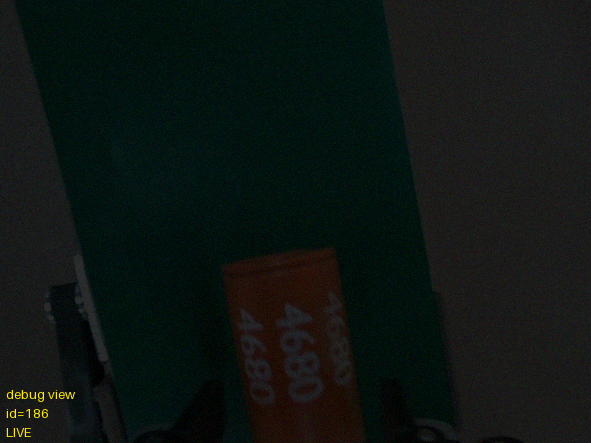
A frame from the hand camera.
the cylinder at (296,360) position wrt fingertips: 0.1 centimeters left, then 2.6 centimeters up, then 2.6 centimeters back
